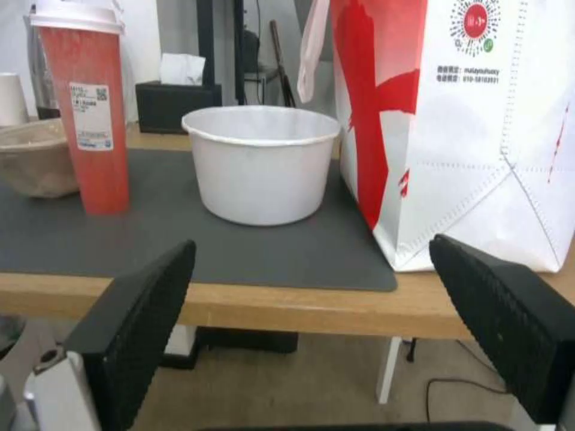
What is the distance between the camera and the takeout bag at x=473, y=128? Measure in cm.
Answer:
28cm
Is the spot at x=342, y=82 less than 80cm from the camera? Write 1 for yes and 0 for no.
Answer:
1
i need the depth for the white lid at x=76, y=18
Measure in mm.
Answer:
307mm
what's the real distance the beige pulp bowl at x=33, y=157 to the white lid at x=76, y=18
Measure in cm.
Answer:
16cm
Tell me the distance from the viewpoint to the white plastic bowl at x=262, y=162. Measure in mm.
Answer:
344mm
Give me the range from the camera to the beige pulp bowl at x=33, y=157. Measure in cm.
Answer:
37cm
